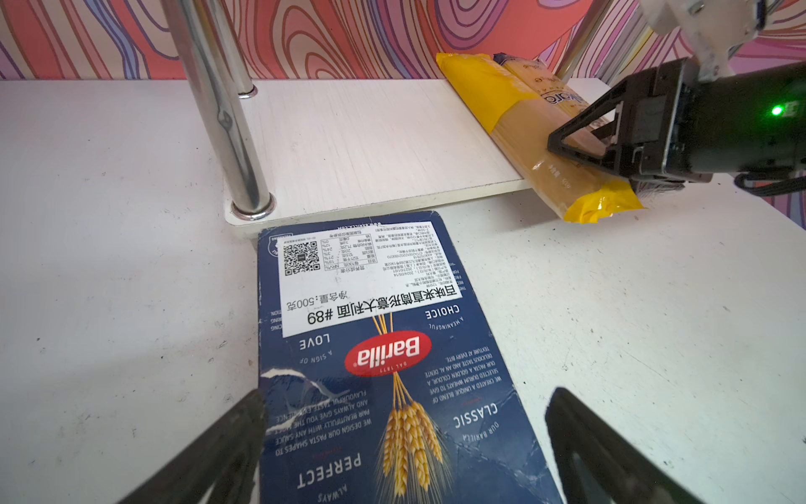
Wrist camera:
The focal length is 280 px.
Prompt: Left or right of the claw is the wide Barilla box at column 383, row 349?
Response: For the wide Barilla box at column 383, row 349, it's left.

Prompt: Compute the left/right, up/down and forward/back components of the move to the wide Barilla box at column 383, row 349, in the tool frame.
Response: You'd move 1.2 cm left, 3.4 cm down and 5.8 cm forward.

